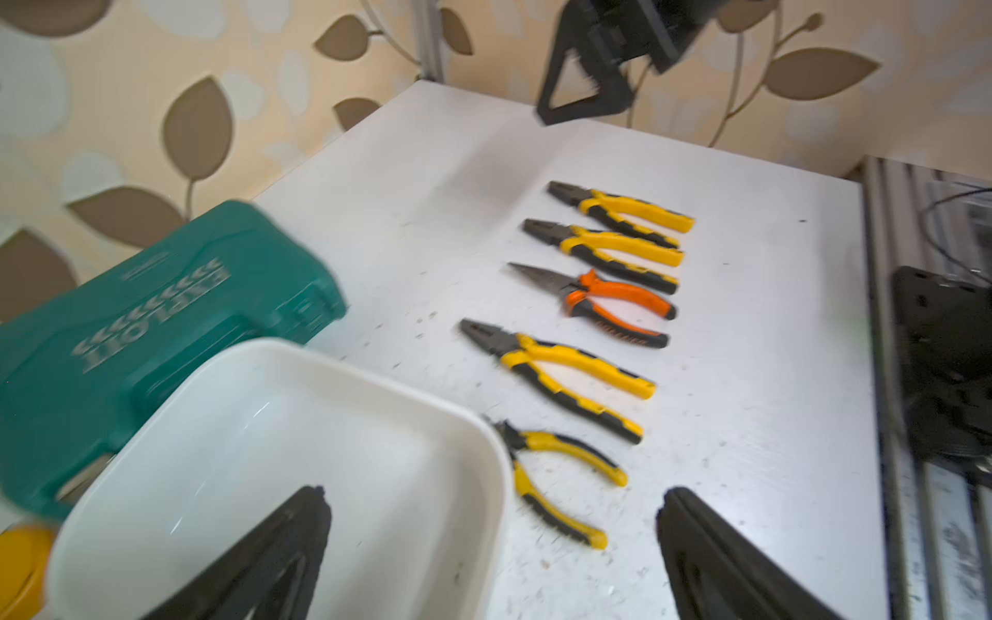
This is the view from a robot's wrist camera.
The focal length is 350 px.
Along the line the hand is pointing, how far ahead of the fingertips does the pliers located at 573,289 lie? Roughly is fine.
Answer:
25 centimeters
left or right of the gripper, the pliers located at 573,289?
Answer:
right
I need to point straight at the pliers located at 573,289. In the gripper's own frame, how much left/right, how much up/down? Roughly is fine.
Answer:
right by 8 centimeters / down by 5 centimeters
